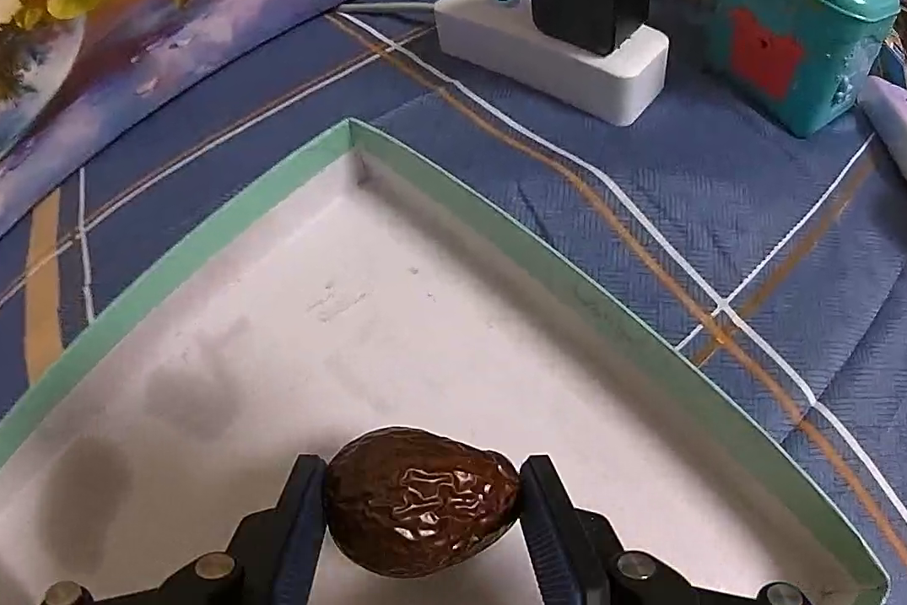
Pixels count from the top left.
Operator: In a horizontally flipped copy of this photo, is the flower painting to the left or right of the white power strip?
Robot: right
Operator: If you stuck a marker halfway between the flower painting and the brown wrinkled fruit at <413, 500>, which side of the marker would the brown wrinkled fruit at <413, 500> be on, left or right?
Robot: right
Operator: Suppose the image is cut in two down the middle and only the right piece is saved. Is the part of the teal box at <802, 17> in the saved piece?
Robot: yes
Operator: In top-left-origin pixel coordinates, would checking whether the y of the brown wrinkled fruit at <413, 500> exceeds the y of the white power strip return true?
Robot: yes
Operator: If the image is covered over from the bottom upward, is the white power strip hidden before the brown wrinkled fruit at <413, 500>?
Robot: no
